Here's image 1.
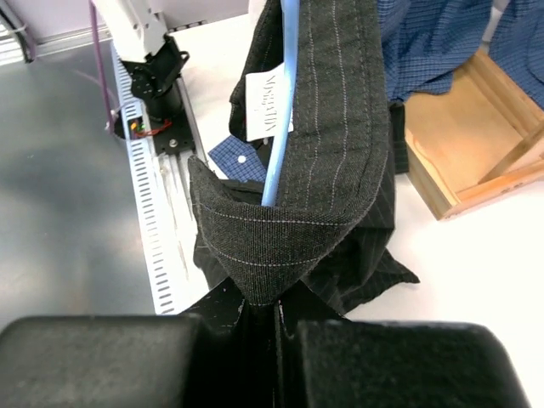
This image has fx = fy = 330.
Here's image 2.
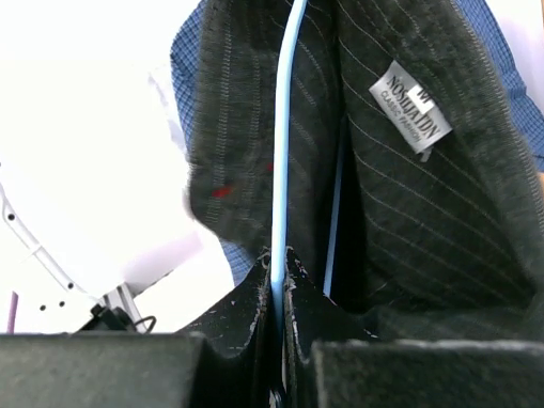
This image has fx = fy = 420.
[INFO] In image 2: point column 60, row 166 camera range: 75.2cm
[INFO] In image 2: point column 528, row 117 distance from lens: 67.4cm
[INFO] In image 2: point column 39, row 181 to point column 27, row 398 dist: 81.3cm
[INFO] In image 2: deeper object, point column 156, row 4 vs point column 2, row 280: point column 156, row 4
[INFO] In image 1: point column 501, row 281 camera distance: 47.1cm
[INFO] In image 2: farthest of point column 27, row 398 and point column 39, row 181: point column 39, row 181
